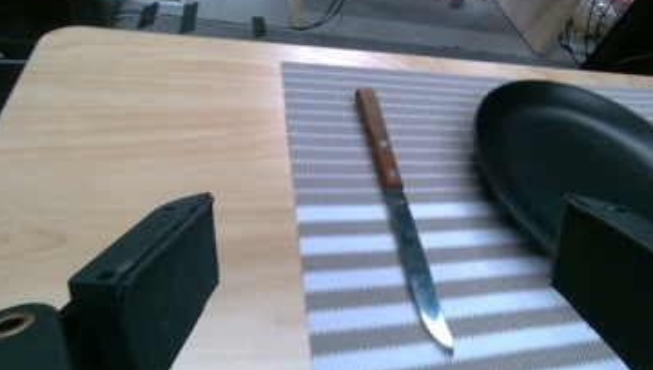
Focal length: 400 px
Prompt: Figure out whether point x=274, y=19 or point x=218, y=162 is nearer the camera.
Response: Point x=218, y=162

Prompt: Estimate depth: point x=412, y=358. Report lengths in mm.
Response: 202 mm

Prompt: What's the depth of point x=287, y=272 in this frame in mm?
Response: 221 mm

